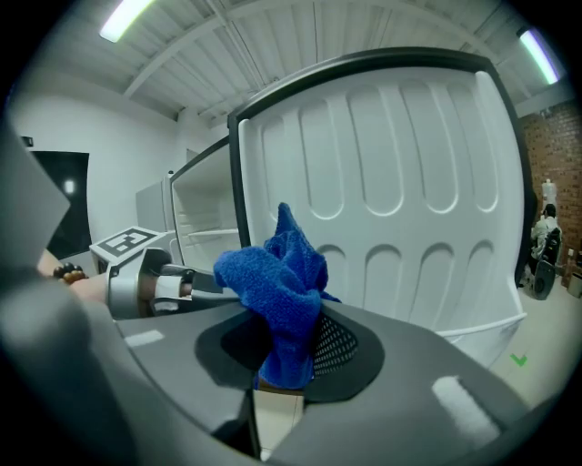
Q1. Depth reading at the ribbed white liner at (410, 181) in meters?
A1. 0.11 meters

Q2. Depth reading at pixel (296, 324) in meters?
A2. 0.07 meters

Q3. Depth reading at pixel (367, 146) in meters?
A3. 0.12 meters

